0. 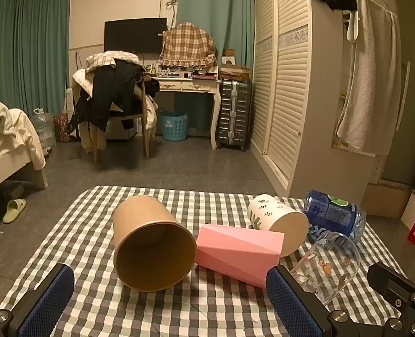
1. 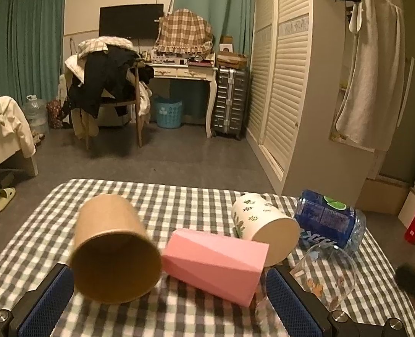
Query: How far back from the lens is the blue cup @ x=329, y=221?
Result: About 0.28 m.
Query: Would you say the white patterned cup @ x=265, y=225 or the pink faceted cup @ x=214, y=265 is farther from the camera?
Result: The white patterned cup is the more distant one.
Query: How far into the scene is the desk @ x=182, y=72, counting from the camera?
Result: It's roughly 2.10 m from the lens.
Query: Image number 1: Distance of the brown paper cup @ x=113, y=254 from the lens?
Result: Looks like 0.24 m.
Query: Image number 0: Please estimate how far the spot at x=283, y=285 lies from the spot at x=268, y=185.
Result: Roughly 1.73 m.
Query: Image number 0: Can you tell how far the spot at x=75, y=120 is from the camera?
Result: Looks like 1.70 m.
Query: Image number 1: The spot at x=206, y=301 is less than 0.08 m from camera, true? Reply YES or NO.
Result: NO
